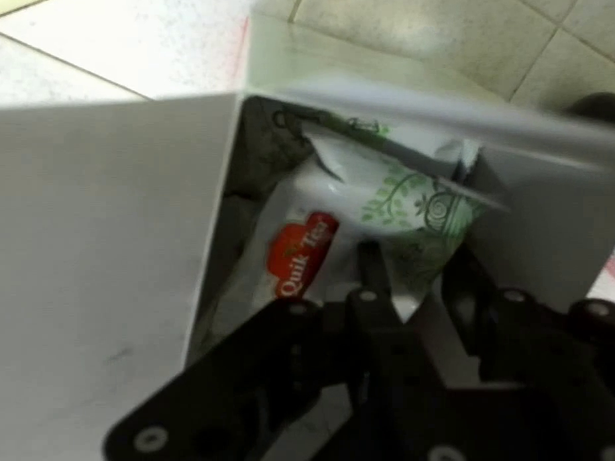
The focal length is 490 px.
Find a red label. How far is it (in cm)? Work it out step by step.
Location: (303, 252)
Edges: (274, 294), (318, 211)
Apparent size = √((318 − 274)² + (294 − 211)²) = 94 px
Physical size ≈ 2.9 cm
Depth = focal length × physical size / apparent size = 490 × 2.9 / 94 = 15.1 cm
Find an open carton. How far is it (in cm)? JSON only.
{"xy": [530, 243], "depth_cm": 15.8}
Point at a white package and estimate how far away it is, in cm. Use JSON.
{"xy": [351, 200], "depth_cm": 15.5}
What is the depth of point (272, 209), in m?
0.152
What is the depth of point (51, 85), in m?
0.205
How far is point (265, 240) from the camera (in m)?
0.151
